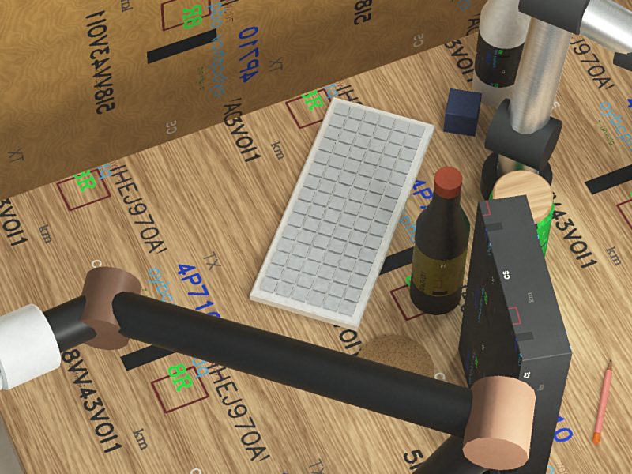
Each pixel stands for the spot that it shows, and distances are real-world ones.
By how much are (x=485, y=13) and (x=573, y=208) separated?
25.4 cm

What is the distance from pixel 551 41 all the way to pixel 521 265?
31.8 cm

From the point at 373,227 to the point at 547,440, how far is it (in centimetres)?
39.1

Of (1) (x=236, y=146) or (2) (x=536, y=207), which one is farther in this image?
(1) (x=236, y=146)

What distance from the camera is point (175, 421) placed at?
96.68 inches

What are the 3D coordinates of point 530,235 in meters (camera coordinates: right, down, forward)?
(0.217, -0.002, 2.243)

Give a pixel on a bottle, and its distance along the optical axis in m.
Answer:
(440, 247), 2.421 m

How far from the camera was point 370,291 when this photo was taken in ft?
8.329

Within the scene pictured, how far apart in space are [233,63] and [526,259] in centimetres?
86.8

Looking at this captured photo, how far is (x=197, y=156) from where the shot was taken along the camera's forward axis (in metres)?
2.655

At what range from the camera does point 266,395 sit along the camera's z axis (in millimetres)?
2476

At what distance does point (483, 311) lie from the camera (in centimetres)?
232.2

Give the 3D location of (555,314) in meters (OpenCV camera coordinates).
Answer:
(0.237, 0.077, 2.191)

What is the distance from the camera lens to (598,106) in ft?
8.878

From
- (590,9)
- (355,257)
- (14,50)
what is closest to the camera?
(590,9)

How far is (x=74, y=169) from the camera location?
302.5cm

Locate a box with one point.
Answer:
(515,318)

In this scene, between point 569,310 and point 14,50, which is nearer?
point 569,310

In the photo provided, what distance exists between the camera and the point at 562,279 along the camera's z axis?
256.7 cm
